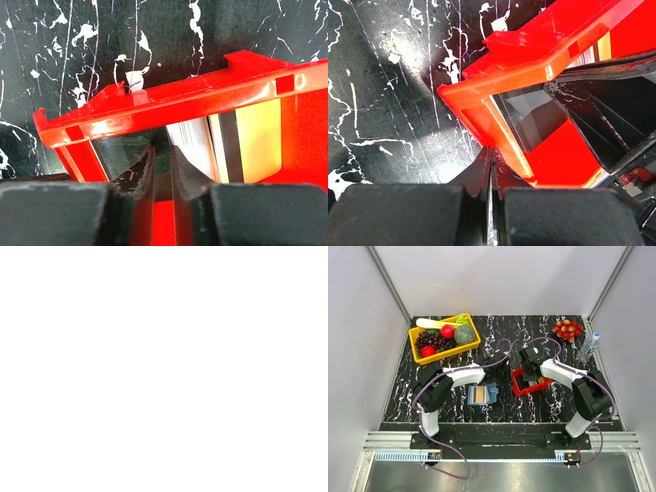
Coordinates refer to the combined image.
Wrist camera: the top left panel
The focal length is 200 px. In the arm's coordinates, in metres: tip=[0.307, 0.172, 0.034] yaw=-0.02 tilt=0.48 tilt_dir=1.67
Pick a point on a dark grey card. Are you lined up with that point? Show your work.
Dark grey card: at (120, 154)
Spot straight below the gripper: (165, 137)
Offset right in the image ≈ -0.042 m
Offset up in the image ≈ -0.020 m
Image right, in the arm's axes = (cos(yaw), sin(yaw)) = (cos(-0.02), sin(-0.02)) = (1.000, -0.020)
Image up, in the arm's axes = (-sin(yaw), cos(yaw)) = (0.020, 1.000)
Move = offset right × image right + offset up × image up = -0.042 × (1.000, -0.020) + (-0.020) × (0.020, 1.000) = (-0.042, -0.019) m
Target = tip + move = (0.307, 0.172) + (-0.042, -0.019) = (0.265, 0.153) m
Length of the move = √((-0.042)² + (-0.019)²) = 0.046 m
Lined up (within 0.02 m)? 0.046 ≥ 0.02, so no
